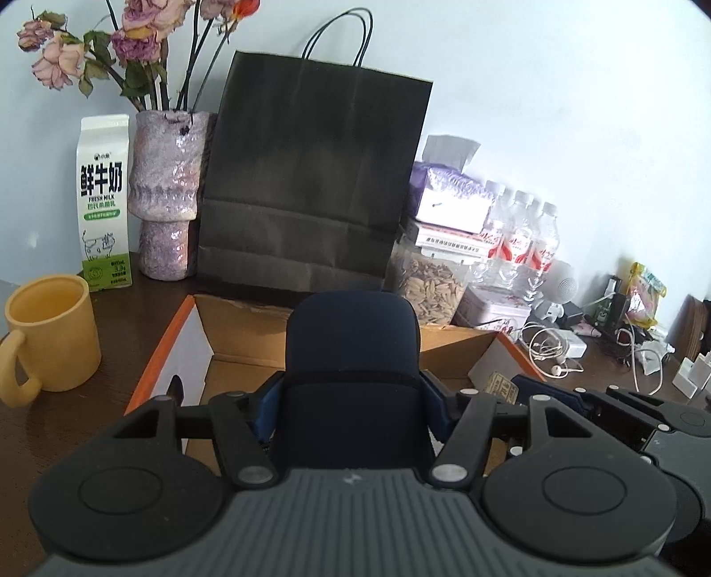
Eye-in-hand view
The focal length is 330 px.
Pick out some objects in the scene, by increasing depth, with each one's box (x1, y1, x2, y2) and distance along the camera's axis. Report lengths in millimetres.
milk carton: [76, 115, 132, 291], 289 mm
open cardboard box: [126, 295, 540, 472], 306 mm
ceramic flower vase: [128, 111, 215, 281], 340 mm
purple tissue pack: [407, 162, 495, 234], 374 mm
black paper bag: [198, 52, 431, 292], 393 mm
clear plastic bottle: [471, 181, 511, 285], 492 mm
clear plastic bottle: [487, 190, 533, 290], 505 mm
clear plastic bottle: [515, 202, 560, 302], 509 mm

